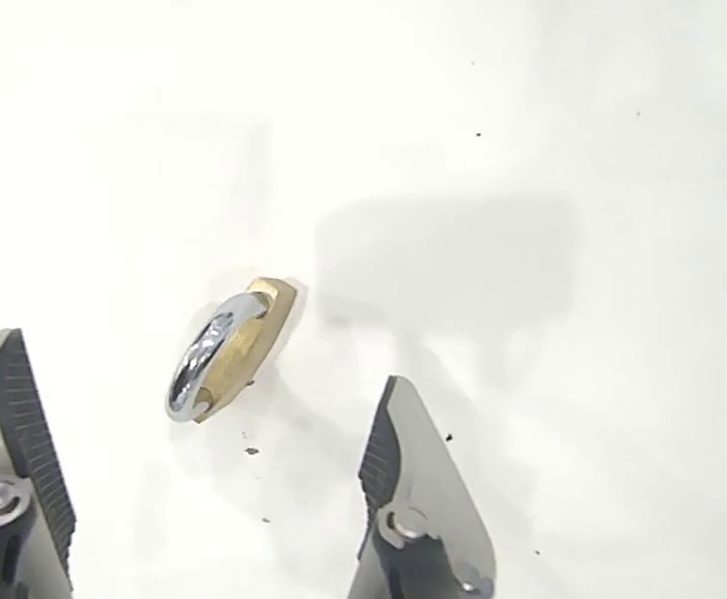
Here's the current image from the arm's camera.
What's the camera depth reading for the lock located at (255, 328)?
0.156 m.

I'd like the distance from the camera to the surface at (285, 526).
0.188 m.

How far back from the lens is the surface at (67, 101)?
0.185 m.

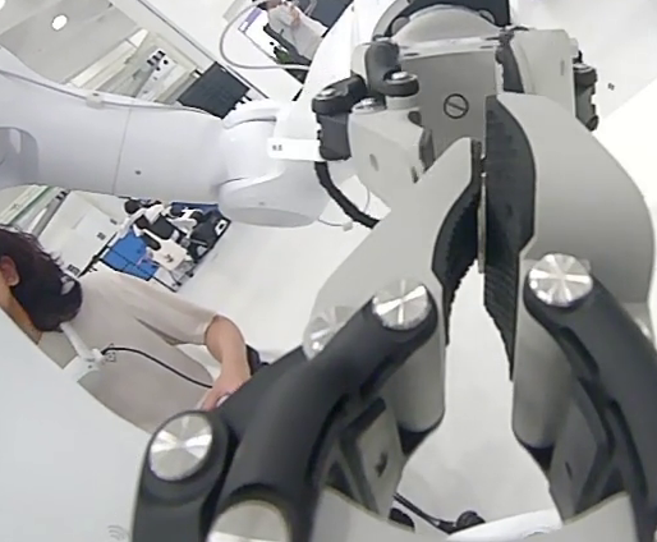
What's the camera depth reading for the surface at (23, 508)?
0.401 m.

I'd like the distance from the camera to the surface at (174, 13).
5.273 m.

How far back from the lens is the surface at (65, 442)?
0.432 m.

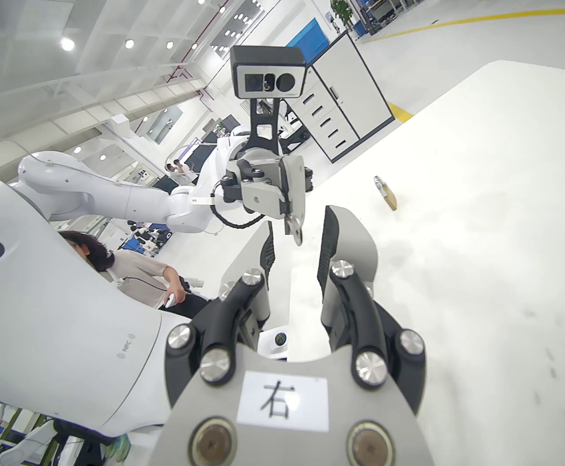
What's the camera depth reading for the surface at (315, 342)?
0.325 m.

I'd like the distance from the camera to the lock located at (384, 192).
0.355 m.

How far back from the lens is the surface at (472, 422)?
0.157 m.

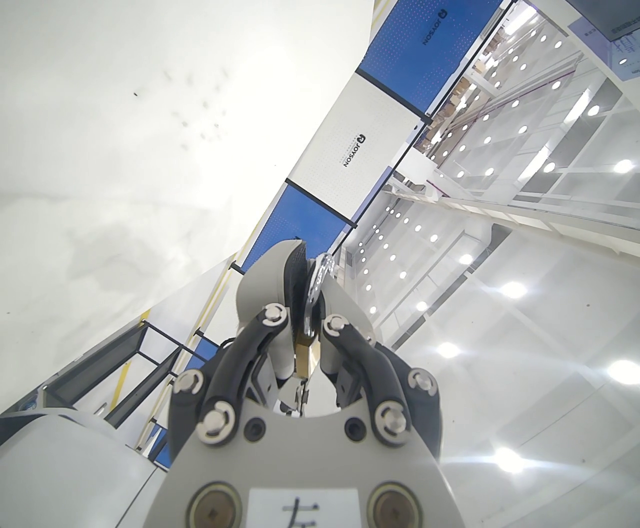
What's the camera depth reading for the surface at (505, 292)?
7.842 m.

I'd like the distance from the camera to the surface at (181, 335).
3.492 m.

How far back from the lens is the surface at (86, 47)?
0.096 m.

